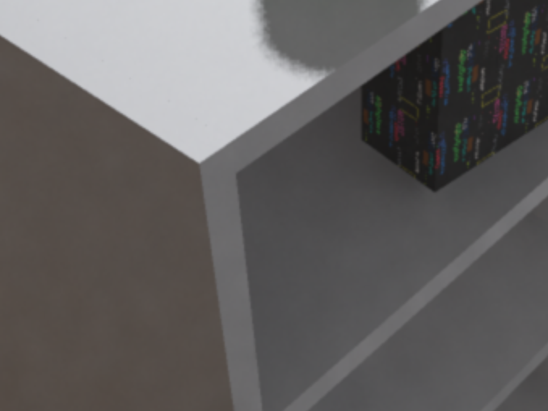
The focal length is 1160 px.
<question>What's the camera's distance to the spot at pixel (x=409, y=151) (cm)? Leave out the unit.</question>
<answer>65.7</answer>
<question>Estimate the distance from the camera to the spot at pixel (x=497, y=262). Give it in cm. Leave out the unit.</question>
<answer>85.7</answer>
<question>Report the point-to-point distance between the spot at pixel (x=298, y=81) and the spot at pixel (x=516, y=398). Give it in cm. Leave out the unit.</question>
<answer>60.8</answer>
